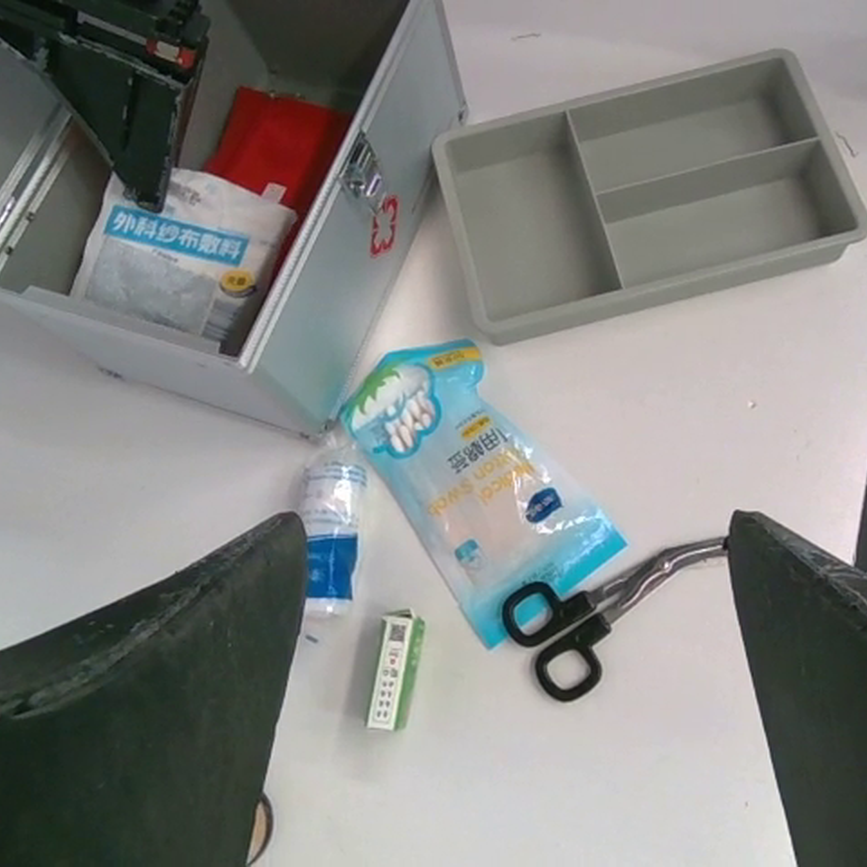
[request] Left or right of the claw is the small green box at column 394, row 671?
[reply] left
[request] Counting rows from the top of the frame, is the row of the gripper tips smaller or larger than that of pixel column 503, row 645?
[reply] Smaller.
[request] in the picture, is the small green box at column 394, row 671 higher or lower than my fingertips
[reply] Lower.
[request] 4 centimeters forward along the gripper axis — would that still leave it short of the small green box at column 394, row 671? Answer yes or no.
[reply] Yes.
